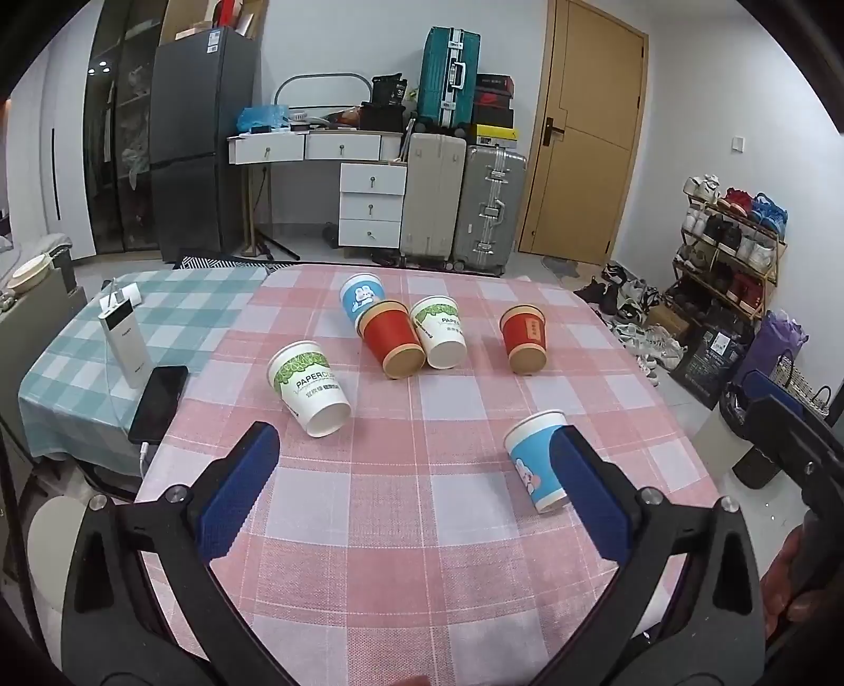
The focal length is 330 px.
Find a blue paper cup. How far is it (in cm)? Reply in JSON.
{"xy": [362, 291], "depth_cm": 46.9}
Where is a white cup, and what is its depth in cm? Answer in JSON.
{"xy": [300, 374], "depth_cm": 31.0}
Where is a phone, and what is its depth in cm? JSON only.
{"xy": [159, 401], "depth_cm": 39.3}
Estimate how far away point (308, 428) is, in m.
0.297
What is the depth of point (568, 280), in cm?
208.1
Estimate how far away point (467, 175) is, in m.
1.606
